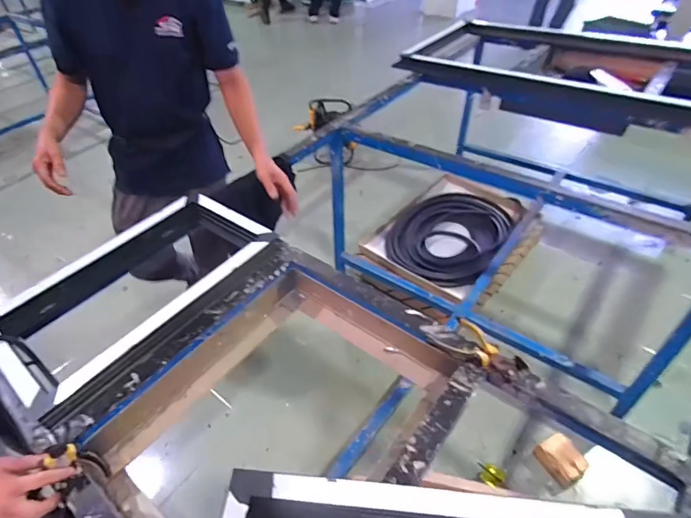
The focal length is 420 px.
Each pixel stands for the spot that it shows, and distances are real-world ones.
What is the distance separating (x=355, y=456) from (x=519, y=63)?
2.044m

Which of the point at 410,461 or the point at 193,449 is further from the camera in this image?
the point at 193,449

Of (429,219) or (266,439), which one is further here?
(429,219)

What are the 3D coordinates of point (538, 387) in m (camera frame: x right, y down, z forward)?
(0.327, 0.220, 0.758)

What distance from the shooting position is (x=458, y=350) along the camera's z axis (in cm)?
81.0

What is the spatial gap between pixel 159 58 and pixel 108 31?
134 millimetres

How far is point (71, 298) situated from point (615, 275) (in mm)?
2139

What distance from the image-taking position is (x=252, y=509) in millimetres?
572

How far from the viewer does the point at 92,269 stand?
3.189 ft

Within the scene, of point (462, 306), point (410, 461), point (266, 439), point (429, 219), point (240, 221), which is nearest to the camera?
point (410, 461)

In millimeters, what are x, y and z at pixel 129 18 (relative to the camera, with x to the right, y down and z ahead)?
(-535, -596, 999)

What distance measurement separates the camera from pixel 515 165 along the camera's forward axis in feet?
8.243

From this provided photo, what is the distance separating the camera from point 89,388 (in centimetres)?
72.8

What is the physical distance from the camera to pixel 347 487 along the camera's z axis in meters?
0.607

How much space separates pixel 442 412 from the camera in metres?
0.727

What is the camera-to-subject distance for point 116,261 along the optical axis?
1021 mm

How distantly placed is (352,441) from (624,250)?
1.694 meters

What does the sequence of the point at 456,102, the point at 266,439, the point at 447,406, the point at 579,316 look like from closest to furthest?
1. the point at 447,406
2. the point at 266,439
3. the point at 579,316
4. the point at 456,102

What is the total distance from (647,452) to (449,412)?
0.286 m

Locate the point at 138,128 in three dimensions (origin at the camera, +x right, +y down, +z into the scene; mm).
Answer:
(-616, -386, 1196)

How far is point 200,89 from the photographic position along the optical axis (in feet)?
3.913

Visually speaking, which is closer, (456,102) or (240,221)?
(240,221)

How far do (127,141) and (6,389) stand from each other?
76.5 centimetres
